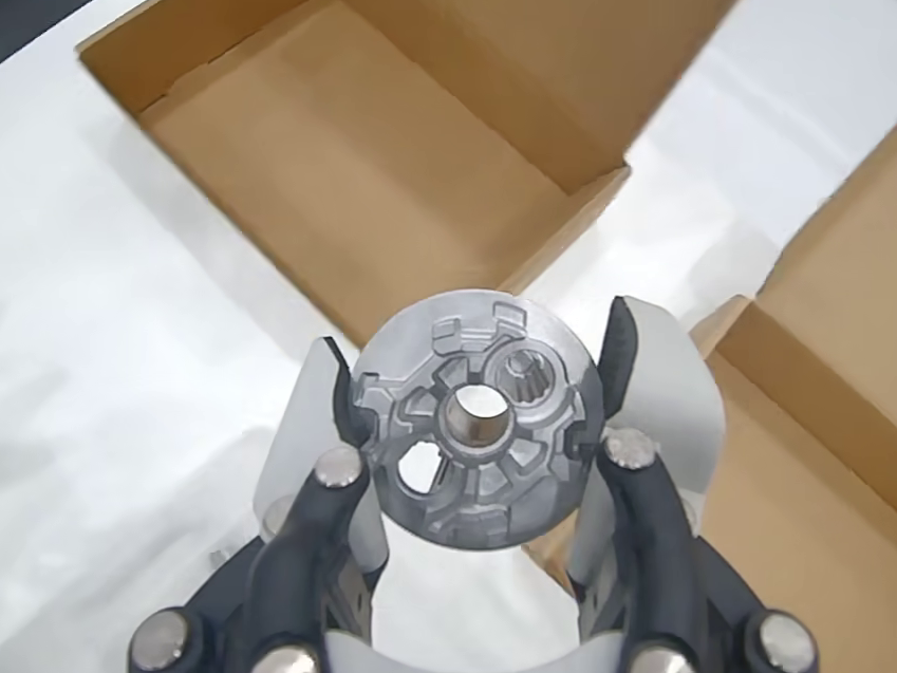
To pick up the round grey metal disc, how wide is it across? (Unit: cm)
4.9 centimeters
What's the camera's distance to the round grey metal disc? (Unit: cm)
10.2 centimeters
